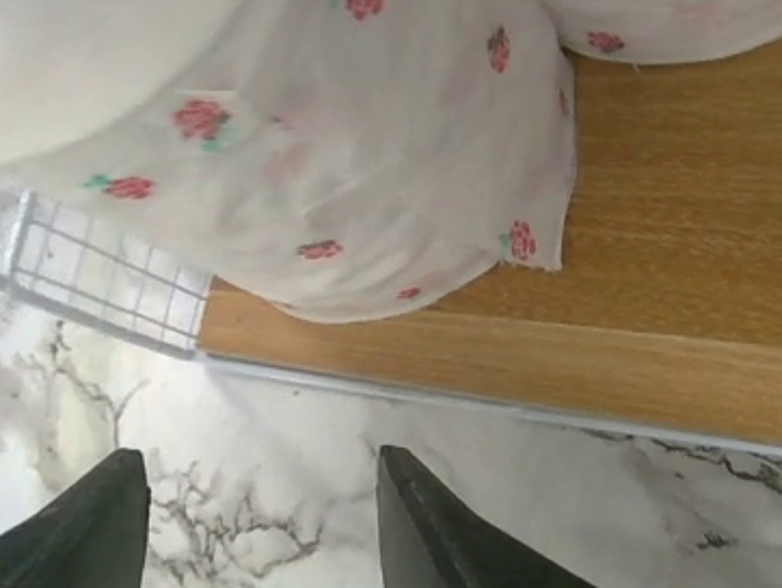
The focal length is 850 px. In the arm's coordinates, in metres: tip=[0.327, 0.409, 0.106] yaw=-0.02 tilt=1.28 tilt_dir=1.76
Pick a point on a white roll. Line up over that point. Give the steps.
White roll: at (271, 50)
Spot straight below the gripper: (465, 527)
Offset right in the image ≈ 0.024 m (as if seen from straight overhead; perspective puts the point's pixel left of the landing spot)
Offset up in the image ≈ 0.059 m
Image right, in the arm's axes = (cos(yaw), sin(yaw)) = (cos(-0.02), sin(-0.02)) = (1.000, -0.020)
Image up, in the arm's axes = (-sin(yaw), cos(yaw)) = (0.020, 1.000)
Move = offset right × image right + offset up × image up = 0.024 × (1.000, -0.020) + 0.059 × (0.020, 1.000) = (0.025, 0.059) m
Target = tip + move = (0.327, 0.409) + (0.025, 0.059) = (0.352, 0.468) m
Length of the move = √(0.025² + 0.059²) = 0.064 m
Lined up before the move (within 0.02 m)? 0.064 ≥ 0.02, so no
